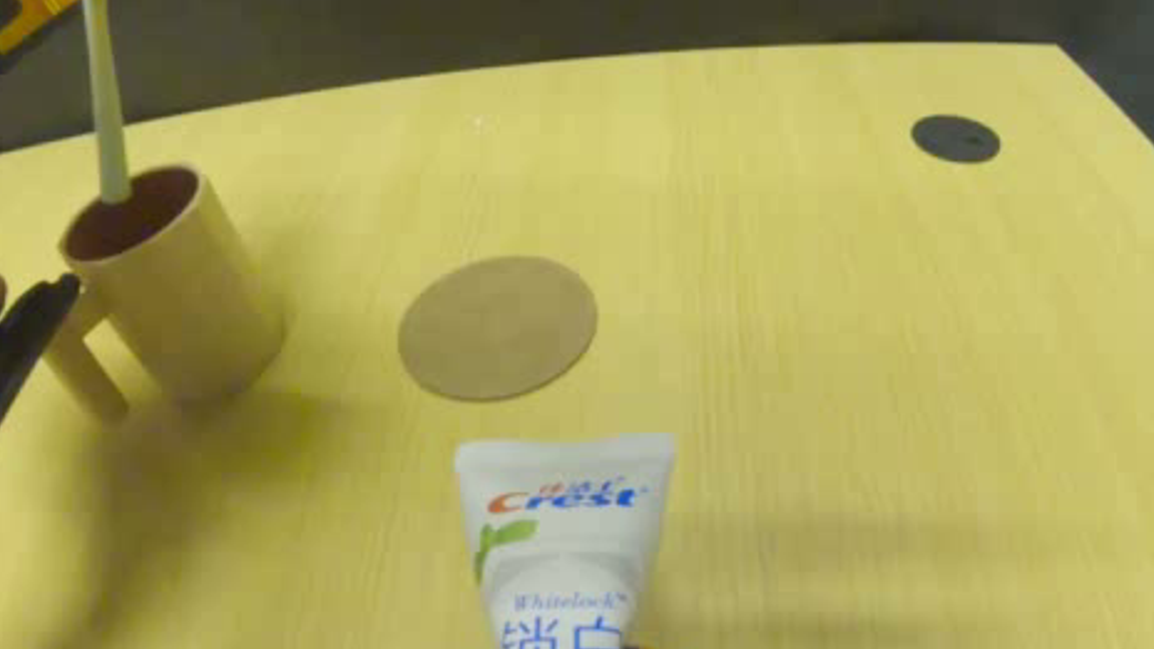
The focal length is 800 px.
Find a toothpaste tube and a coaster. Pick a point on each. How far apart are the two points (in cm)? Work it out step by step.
Toothpaste tube: pixel (563, 501), depth ≈ 16.5 cm
Coaster: pixel (496, 326), depth ≈ 35.2 cm
Offset across the image ≈ 5.2 cm
Depth offset = 35.2 - 16.5 = 18.7 cm
Straight-line distance = √(offset across the image² + depth offset²) = √(5.2² + 18.7²) = 19.4 cm
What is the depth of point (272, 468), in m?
0.308
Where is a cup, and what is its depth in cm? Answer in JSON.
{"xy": [152, 252], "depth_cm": 28.4}
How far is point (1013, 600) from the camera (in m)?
0.224
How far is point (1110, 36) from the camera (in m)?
0.457
